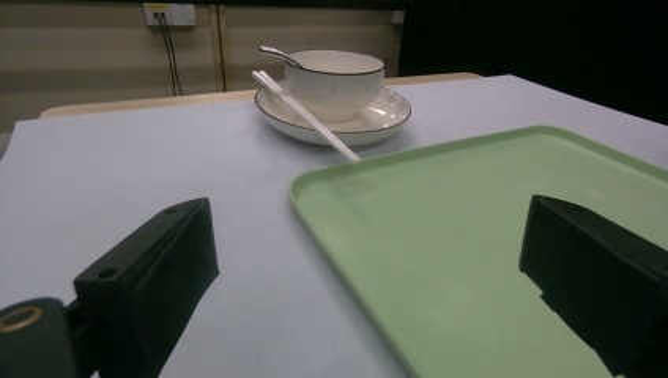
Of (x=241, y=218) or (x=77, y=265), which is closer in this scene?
(x=77, y=265)

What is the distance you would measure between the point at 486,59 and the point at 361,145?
3.389 feet

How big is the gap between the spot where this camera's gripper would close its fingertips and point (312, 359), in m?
0.098

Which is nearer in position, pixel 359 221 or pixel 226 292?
pixel 226 292

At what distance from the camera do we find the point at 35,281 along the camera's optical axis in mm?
191

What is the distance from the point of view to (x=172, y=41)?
134.3cm

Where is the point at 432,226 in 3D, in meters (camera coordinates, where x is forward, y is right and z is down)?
(0.259, 0.076, 0.029)

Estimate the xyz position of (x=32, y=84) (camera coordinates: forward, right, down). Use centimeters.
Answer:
(119.9, -106.4, -36.9)

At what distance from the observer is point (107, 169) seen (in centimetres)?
29.2

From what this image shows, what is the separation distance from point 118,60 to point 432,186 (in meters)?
1.409

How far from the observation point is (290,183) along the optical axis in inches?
10.68

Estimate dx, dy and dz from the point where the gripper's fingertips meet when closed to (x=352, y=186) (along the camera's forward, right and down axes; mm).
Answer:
(181, 6, -8)

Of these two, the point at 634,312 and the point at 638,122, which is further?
the point at 638,122

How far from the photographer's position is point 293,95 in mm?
381

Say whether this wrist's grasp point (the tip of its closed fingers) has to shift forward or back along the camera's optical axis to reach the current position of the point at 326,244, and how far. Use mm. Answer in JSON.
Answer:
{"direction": "forward", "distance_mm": 106}

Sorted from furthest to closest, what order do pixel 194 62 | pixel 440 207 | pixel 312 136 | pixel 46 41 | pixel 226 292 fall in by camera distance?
pixel 194 62, pixel 46 41, pixel 312 136, pixel 440 207, pixel 226 292

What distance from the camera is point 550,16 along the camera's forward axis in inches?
37.90

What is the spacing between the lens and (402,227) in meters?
0.254

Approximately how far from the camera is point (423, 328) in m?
0.184

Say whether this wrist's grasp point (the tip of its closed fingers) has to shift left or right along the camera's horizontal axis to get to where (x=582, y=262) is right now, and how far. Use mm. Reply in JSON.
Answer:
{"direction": "right", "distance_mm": 43}

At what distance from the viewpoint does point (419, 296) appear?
20.2cm

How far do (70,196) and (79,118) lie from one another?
6.38 inches

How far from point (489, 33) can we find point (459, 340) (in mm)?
1229

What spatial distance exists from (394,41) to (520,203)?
5.674 ft

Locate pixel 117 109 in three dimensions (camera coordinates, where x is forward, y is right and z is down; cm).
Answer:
(46.3, -29.4, -10.8)

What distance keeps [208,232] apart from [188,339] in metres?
0.109

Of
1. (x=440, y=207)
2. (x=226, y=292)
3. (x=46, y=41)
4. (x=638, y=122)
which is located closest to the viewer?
(x=226, y=292)
